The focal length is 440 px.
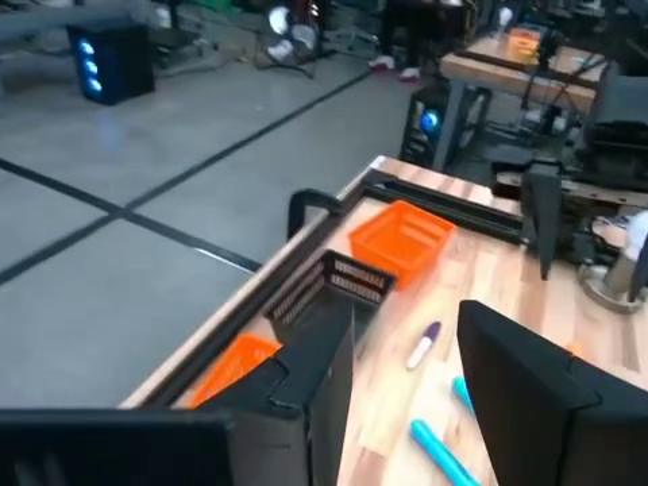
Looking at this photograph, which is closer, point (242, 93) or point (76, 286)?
point (76, 286)

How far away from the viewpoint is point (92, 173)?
2.576 metres

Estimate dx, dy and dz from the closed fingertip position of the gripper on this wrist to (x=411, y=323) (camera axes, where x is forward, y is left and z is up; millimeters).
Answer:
(477, -97, -89)

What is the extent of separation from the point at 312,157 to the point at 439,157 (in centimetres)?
102.4

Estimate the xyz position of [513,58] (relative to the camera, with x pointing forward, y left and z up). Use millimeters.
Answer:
(1927, -871, 848)

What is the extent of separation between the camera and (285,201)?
2.477 metres

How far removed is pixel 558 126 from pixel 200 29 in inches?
156.26

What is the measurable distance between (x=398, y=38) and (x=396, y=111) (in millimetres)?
1212

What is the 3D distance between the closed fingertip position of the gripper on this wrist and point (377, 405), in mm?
407

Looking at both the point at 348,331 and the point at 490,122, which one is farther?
the point at 490,122

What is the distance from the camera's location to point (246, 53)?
460.1 cm

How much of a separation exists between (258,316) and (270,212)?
184.4 centimetres

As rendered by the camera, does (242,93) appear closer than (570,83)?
No

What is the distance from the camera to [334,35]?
5.134 metres

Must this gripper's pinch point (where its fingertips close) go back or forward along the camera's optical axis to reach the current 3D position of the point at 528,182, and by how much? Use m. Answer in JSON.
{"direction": "forward", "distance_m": 0.213}

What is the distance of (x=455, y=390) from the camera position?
497 mm

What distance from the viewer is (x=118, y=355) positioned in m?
1.574

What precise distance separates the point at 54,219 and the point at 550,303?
224.7 centimetres

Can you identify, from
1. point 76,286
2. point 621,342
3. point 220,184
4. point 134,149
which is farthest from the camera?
point 134,149

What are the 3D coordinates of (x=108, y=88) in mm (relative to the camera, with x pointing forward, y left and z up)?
(3335, 1546, 1119)

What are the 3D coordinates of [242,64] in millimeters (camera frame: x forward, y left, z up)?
(4523, 810, 1804)

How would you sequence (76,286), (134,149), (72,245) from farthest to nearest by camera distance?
1. (134,149)
2. (72,245)
3. (76,286)

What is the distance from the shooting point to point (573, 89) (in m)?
1.754

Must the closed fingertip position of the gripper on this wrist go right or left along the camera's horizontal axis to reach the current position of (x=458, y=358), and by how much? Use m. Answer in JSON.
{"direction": "right", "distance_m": 0.150}

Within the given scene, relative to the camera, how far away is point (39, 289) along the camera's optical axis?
1811 millimetres

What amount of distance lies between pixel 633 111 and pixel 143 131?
3.223 metres

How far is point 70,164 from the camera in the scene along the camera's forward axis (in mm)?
2641
